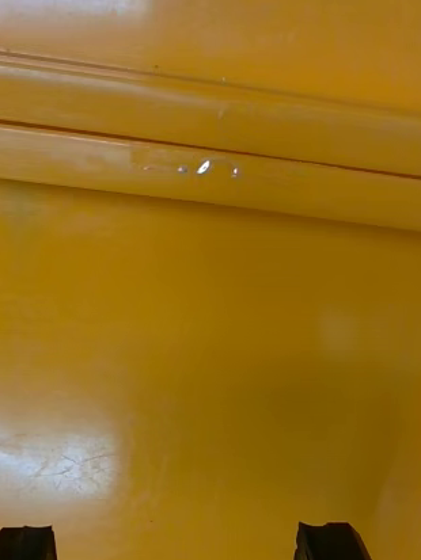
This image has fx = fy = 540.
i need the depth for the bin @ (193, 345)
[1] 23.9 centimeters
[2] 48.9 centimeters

1

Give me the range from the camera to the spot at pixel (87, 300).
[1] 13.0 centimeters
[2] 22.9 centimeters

2

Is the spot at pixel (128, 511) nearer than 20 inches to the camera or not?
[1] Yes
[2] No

1

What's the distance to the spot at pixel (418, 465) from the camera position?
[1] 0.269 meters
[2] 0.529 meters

1

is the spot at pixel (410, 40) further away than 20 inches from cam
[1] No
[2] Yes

1

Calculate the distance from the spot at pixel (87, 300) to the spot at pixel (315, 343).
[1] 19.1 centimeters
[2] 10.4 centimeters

2

